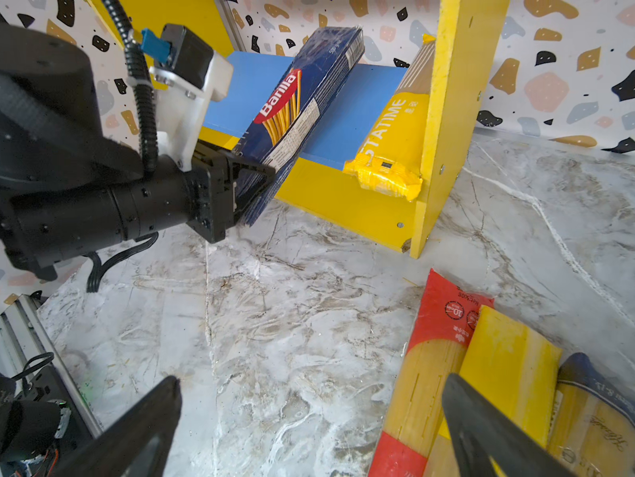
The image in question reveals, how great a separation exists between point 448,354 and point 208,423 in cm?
30.7

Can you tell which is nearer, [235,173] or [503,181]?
[235,173]

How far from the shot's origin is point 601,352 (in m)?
0.298

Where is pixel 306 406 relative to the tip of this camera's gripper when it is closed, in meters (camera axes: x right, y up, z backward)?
(-0.010, -0.143, -0.236)

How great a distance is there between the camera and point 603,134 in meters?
0.431

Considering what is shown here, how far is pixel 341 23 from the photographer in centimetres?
53.2

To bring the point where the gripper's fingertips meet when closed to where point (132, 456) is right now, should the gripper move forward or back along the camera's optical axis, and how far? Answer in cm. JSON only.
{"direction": "back", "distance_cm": 2.6}

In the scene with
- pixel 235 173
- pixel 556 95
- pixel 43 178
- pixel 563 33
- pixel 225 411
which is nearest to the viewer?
pixel 43 178

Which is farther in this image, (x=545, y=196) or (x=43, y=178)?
(x=545, y=196)

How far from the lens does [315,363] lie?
0.354 m

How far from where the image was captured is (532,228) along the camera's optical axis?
384 millimetres

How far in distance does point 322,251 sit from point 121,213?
29.7 cm

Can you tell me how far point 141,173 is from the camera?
18.1 centimetres

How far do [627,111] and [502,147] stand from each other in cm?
15.3

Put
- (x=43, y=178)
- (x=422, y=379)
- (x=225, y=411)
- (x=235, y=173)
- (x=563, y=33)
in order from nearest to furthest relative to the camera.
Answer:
(x=43, y=178), (x=235, y=173), (x=422, y=379), (x=225, y=411), (x=563, y=33)

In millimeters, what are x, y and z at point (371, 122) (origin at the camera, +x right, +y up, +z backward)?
(71, 144, -355)

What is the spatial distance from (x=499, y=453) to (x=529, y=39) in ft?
1.764

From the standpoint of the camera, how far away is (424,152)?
248mm

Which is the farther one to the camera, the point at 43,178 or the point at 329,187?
the point at 329,187

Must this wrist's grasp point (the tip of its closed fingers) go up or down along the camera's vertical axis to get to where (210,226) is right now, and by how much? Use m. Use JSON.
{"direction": "up", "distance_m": 0.059}

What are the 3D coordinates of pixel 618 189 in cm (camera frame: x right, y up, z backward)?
(42.7, 6.6, -38.7)

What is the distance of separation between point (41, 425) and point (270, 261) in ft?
1.191

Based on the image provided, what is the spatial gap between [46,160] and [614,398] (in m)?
0.457

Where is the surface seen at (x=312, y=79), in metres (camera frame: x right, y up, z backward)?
(-0.005, 0.167, -0.299)

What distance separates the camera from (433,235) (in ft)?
1.351

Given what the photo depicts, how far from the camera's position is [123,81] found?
1.848 feet

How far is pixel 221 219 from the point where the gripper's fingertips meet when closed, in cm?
16.9
